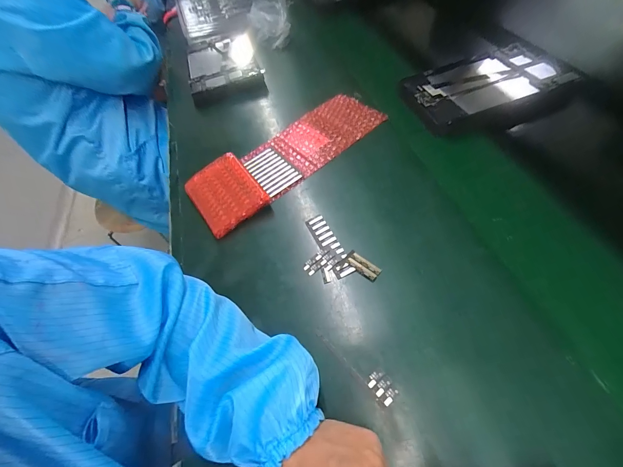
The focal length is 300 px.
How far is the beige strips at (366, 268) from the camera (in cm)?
36.2
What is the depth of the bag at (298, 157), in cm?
49.3
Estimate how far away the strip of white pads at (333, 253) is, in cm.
38.7
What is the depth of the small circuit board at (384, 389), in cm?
29.0
